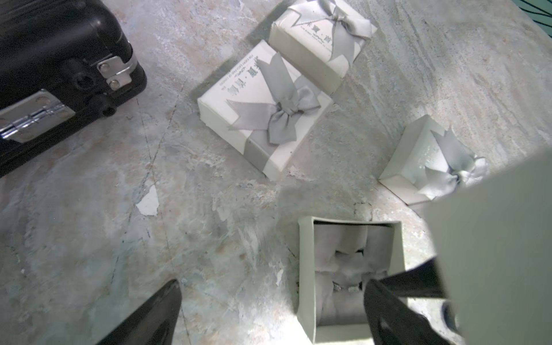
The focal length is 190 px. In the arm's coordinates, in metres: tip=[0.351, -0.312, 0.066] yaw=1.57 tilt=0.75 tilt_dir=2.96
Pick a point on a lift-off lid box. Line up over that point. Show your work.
Lift-off lid box: at (306, 269)
Going straight down, the gripper lands at: (260, 265)
Error right in the picture ~ 0.032 m
Error up in the picture ~ -0.001 m
Picture right, in the arm's axes = (cos(yaw), sin(yaw)) = (cos(1.57), sin(1.57)) = (0.001, 1.000)
Picture up, in the arm's axes = (-sin(yaw), cos(yaw)) = (-1.000, 0.001)
Move = error right * picture right + error up * picture up = 0.032 * (0.001, 1.000) + (-0.001) * (-1.000, 0.001) = (0.001, 0.032) m
Target = tip + move = (0.351, -0.312) + (0.001, 0.032) = (0.352, -0.280) m
Distance to move = sqrt(0.001**2 + 0.032**2) = 0.032 m
Already lined up (within 0.02 m)? 0.032 >= 0.02, so no
